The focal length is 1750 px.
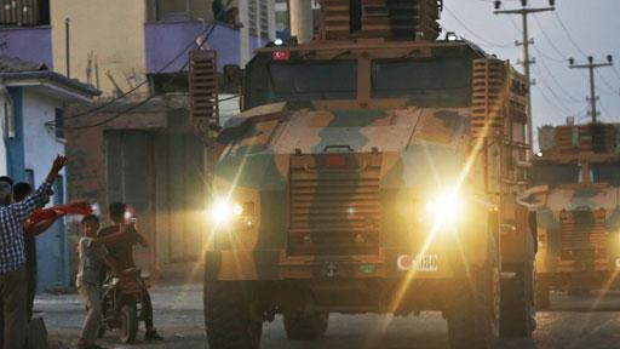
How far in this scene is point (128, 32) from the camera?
43039 millimetres

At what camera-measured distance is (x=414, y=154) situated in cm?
1649

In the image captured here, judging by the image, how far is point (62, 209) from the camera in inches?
613

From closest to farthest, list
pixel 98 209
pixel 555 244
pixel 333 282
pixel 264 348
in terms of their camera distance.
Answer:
pixel 333 282 < pixel 264 348 < pixel 555 244 < pixel 98 209

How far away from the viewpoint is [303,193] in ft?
53.7

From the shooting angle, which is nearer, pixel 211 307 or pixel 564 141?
pixel 211 307

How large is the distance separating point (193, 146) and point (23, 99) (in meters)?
11.3

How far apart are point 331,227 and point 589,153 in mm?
17440

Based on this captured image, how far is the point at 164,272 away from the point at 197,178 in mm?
3467

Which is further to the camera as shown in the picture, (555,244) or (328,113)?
(555,244)

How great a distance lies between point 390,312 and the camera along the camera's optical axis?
1669cm

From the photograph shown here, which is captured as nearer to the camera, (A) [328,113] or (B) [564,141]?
(A) [328,113]

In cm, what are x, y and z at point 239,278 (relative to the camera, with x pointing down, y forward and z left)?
(97, 1635, 66)

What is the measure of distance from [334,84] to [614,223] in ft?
41.3

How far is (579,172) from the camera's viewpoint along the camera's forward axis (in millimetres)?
32531

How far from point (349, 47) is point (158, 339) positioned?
4.87m

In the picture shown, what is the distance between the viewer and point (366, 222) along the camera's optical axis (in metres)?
16.3

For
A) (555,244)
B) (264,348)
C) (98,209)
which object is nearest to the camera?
(264,348)

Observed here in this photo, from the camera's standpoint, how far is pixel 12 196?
59.4ft

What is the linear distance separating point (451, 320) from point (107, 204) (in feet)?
85.6

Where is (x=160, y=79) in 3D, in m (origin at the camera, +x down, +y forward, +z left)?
(-2.35, 43.23, 3.70)

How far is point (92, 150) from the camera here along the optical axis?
1640 inches

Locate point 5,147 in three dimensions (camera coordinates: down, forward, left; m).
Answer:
(-0.54, 34.74, 6.06)
